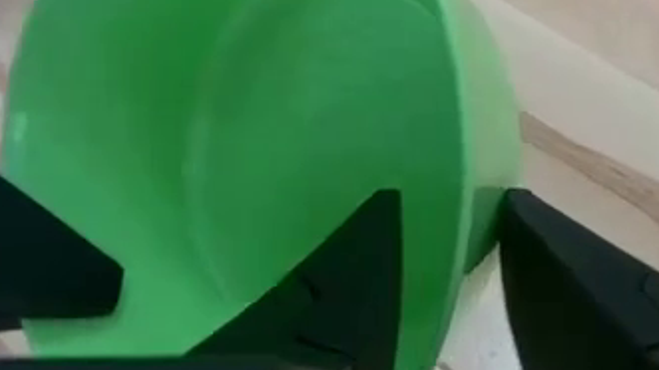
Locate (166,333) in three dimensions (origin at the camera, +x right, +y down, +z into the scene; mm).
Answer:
(-37, 34, 160)

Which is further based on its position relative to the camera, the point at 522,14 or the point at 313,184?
the point at 522,14

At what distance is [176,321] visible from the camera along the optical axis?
16.3cm

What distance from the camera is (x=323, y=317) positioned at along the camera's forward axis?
0.219ft

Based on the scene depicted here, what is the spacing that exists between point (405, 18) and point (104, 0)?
0.240 feet

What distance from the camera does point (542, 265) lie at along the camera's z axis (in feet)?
0.274

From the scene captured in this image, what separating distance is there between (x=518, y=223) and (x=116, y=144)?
0.115 m

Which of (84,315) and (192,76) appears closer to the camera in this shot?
(84,315)

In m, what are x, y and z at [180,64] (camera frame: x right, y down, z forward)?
(-0.039, -0.032, 0.173)

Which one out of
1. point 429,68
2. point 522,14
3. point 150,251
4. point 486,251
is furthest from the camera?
point 522,14

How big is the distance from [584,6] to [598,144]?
7.3 centimetres

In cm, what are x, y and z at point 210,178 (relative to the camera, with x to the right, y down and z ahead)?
(-3.1, -0.2, 17.7)

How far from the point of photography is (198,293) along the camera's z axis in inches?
6.69

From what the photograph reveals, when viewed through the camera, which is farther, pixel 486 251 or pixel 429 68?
pixel 429 68

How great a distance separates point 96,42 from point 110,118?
0.019 metres

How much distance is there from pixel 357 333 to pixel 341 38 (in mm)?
104

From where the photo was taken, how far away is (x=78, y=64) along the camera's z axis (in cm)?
16.4

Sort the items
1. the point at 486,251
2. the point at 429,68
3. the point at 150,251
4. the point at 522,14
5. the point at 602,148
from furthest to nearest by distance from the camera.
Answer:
the point at 522,14 > the point at 602,148 > the point at 150,251 > the point at 429,68 > the point at 486,251

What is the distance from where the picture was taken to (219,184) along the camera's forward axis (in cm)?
17.5

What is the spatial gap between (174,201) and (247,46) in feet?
0.149

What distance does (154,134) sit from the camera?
17.6cm

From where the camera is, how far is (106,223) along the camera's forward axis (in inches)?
6.59

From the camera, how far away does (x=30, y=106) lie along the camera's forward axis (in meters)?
0.161
